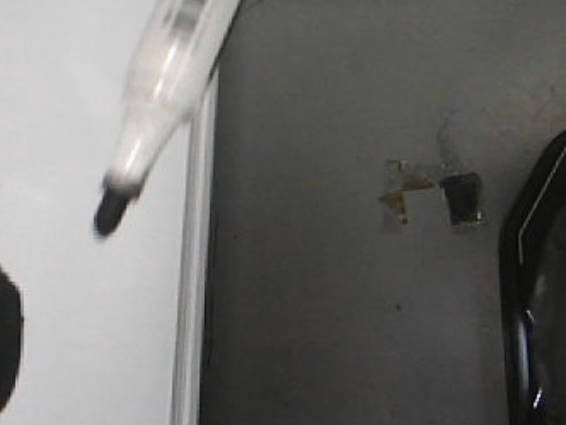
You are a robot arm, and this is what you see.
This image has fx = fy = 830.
depth from camera for point <529, 391>
Measure in millimetres. Leave out the unit. 1001
Looking at this photo, what's the depth of point <77, 140> in millimetres? Leave out the unit. 419
Could you check which is nearer to the camera, point <166, 74> or point <338, 270>? point <166, 74>
How far does the camera sit from point <125, 149> in millimetres? Leave out the unit. 136
